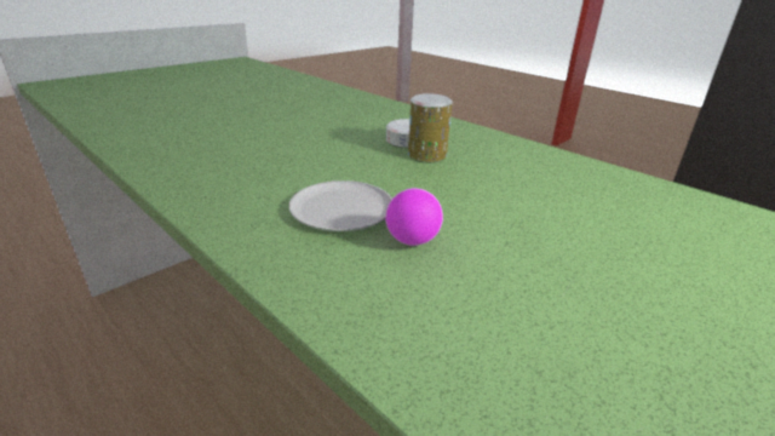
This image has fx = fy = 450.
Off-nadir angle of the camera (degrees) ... 60 deg
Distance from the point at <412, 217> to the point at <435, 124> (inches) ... 11.8 inches
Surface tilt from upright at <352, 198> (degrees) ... 90 deg
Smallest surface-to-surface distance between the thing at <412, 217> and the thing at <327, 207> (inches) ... 0.9 inches
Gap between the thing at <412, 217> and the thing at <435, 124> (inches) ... 9.0 inches
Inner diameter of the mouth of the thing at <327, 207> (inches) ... 5.8 inches
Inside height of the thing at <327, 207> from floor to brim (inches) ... 0.4 inches
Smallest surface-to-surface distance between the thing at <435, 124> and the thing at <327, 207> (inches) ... 5.9 inches
